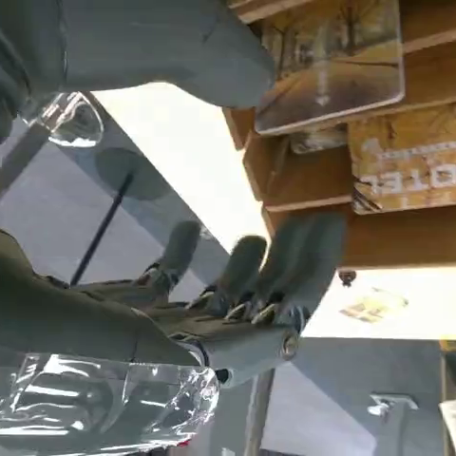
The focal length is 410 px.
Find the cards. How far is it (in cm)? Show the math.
Location: (426, 157)
Edges: (418, 109), (429, 207)
Size in pixels = √((429 − 418)² + (207 − 109)²) = 99 px
True size ≈ 3.9 cm
Depth = focal length × true size ÷ size in pixels = 410 × 3.9 ÷ 99 = 16.2 cm
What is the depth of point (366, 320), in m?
0.523
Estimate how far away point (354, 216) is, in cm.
19.6
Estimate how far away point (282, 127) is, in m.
0.147
